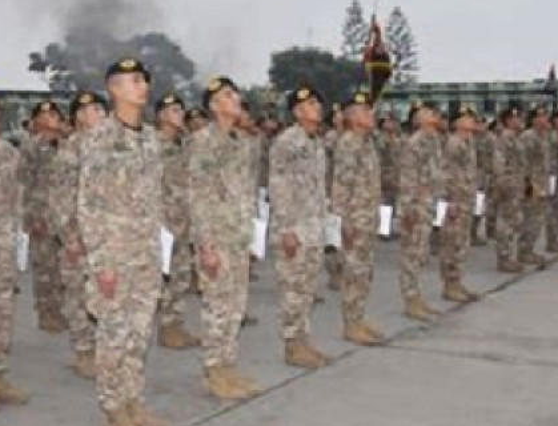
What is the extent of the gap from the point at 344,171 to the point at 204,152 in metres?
1.86

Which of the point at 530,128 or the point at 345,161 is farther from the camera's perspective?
the point at 530,128

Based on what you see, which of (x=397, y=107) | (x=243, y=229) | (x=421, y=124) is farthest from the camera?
(x=397, y=107)

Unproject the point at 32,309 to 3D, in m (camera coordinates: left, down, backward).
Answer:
(2.21, 0.87, -8.47)

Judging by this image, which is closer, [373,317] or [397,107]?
[373,317]

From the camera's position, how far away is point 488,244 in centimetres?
1336

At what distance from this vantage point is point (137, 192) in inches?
190

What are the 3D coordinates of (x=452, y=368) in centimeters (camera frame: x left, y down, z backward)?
(-114, 103, -651)

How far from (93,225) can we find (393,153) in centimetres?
773

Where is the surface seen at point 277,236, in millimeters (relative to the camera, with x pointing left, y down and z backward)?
(12, 150, -6223)

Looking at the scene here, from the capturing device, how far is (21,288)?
31.4 feet

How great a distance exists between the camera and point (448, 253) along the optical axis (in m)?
9.06

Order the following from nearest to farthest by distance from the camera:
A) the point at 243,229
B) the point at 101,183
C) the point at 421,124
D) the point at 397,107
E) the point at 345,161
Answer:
the point at 101,183 < the point at 243,229 < the point at 345,161 < the point at 421,124 < the point at 397,107

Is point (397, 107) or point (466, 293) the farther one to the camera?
point (397, 107)

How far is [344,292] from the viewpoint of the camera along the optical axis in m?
7.27

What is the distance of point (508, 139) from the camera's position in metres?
10.6

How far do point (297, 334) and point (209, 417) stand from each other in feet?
4.37

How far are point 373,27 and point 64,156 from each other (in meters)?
7.68

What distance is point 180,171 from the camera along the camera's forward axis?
808cm

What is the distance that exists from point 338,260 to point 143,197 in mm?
5524

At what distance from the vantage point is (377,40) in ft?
45.8

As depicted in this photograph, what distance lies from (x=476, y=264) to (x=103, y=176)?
7.45 metres

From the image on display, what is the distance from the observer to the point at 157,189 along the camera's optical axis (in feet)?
16.2
